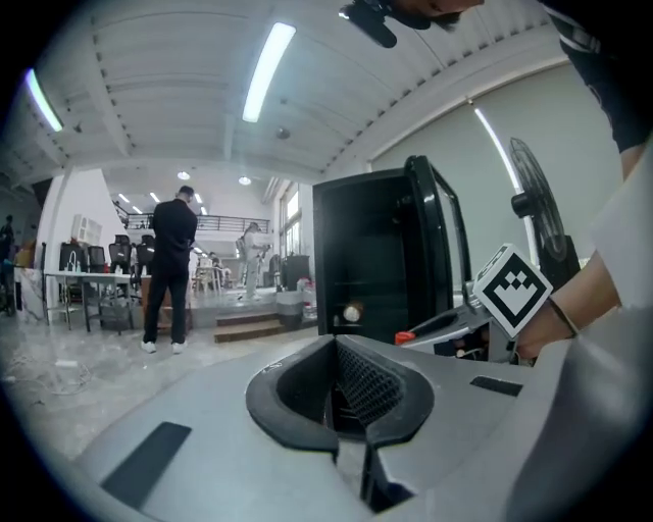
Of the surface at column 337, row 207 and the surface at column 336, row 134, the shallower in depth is the surface at column 337, row 207.
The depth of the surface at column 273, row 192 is 21 feet.
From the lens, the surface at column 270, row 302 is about 8 feet away.
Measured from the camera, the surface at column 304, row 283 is 8 feet away.
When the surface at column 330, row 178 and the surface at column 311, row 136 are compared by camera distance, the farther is the surface at column 330, row 178.
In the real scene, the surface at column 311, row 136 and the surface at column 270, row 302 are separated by 9 feet, point to point.
